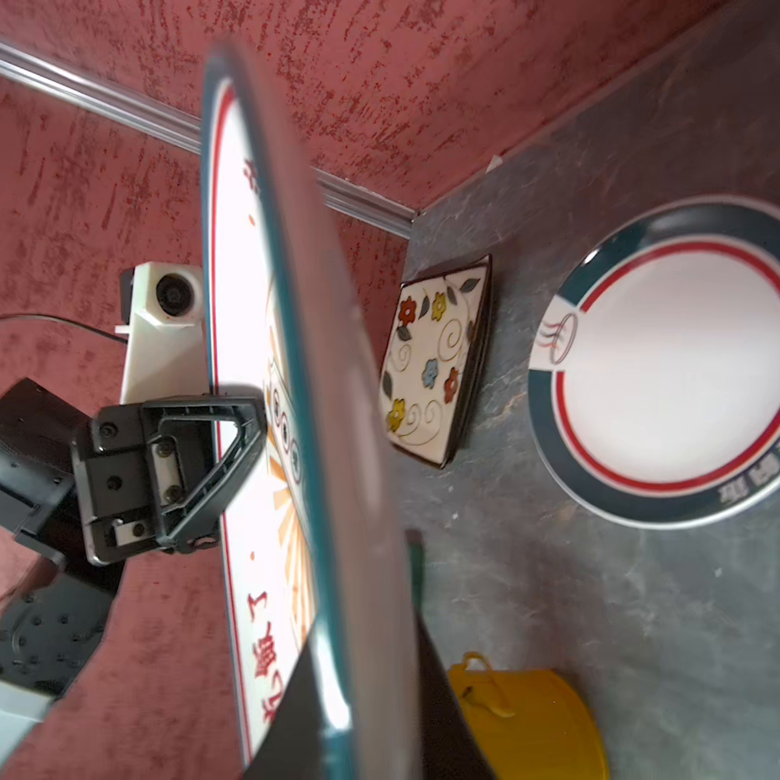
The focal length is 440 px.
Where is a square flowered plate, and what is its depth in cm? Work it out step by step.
Location: (441, 358)
Edge pixels: (411, 454), (454, 270)
Apparent size = √((454 − 411)² + (454 − 270)²) = 189 px
Real size ≈ 21.1 cm
Depth = focal length × real size ÷ apparent size = 440 × 21.1 ÷ 189 = 49.1 cm
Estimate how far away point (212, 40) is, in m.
0.470
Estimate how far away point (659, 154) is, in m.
0.335
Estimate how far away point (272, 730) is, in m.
0.062
